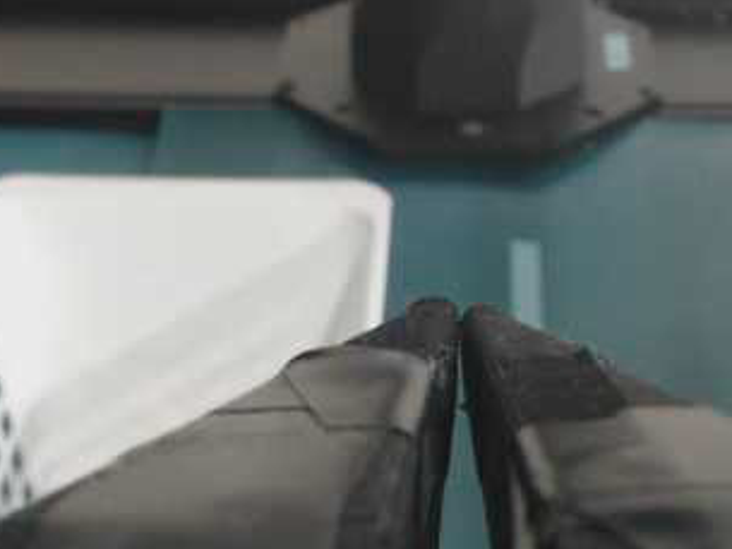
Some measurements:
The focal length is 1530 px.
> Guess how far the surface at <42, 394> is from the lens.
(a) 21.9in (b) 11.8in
a
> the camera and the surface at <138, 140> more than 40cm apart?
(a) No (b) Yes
b
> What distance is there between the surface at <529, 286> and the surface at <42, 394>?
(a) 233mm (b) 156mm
a
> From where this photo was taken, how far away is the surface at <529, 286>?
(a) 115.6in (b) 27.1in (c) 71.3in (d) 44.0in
b
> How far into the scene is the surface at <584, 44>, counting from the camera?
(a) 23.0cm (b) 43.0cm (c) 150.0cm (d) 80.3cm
d
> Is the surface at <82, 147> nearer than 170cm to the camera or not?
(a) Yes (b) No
a
